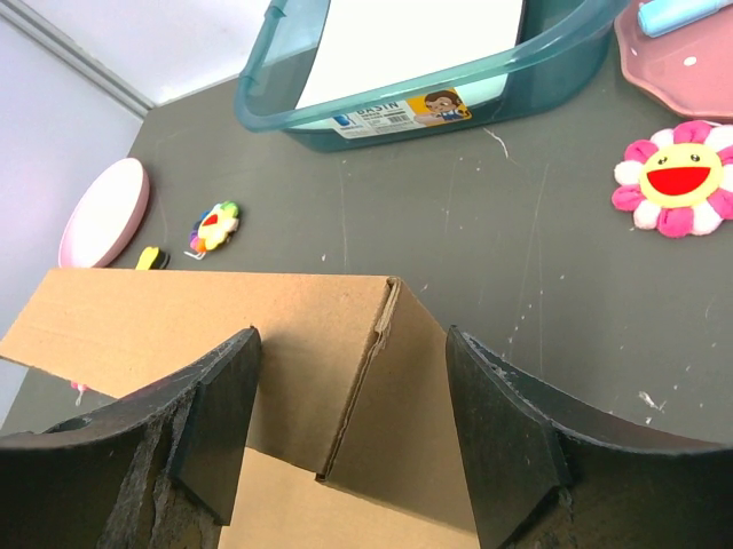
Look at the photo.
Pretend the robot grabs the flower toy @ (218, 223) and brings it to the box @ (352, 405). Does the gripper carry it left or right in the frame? right
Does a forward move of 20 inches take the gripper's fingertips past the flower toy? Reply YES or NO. YES
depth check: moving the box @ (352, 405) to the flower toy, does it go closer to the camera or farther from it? farther
